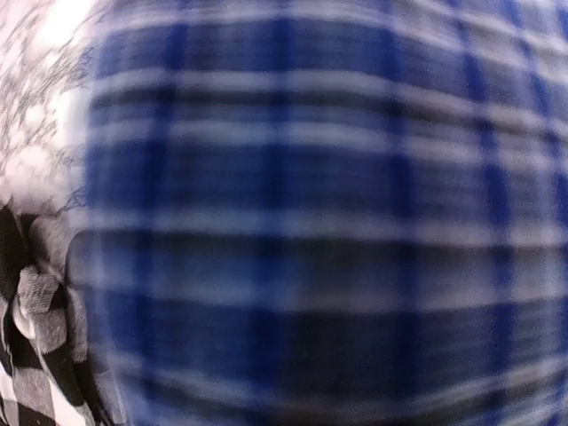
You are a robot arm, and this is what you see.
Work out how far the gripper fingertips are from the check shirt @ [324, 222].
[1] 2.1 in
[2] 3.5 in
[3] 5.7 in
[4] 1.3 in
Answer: 1
